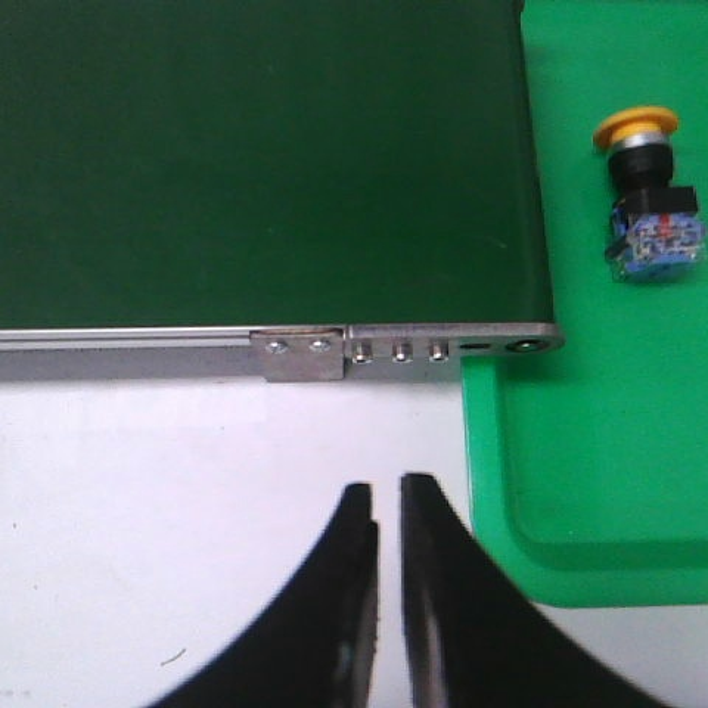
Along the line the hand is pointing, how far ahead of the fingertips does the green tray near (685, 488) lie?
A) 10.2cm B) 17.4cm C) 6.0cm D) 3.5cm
B
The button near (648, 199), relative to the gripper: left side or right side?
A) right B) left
A
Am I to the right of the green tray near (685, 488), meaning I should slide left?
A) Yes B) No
B
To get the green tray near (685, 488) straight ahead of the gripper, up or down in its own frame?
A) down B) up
A
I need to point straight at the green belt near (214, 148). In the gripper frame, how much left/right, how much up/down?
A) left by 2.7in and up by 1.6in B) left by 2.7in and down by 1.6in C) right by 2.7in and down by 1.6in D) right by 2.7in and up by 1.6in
A
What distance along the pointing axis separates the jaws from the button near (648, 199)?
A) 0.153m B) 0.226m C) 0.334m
B
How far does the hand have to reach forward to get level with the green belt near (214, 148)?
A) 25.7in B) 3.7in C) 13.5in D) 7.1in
D
